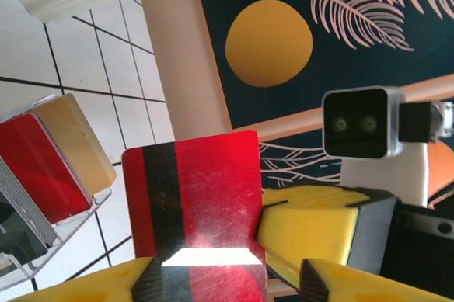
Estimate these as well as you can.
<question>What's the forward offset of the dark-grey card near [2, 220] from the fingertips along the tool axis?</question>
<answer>The dark-grey card near [2, 220]: 93mm.</answer>
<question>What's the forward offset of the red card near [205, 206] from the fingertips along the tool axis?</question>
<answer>The red card near [205, 206]: 22mm.</answer>
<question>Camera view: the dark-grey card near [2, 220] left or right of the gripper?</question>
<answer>Left, that's it.</answer>
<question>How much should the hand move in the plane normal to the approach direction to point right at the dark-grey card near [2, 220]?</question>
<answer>The gripper should go 150mm to the left and 54mm down.</answer>
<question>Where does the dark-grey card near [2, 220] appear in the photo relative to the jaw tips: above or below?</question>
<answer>In the photo, the dark-grey card near [2, 220] is above the jaw tips.</answer>
